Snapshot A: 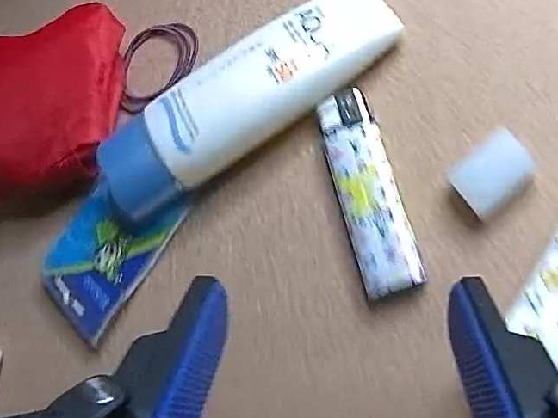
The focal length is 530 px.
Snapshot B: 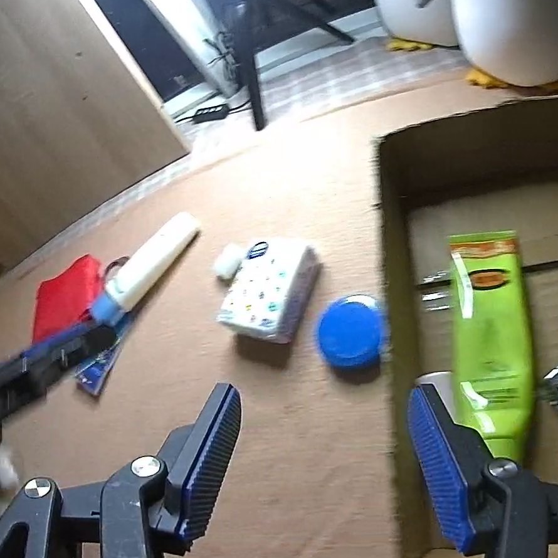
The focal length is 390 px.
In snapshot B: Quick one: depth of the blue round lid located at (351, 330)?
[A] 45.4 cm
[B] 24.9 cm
[B]
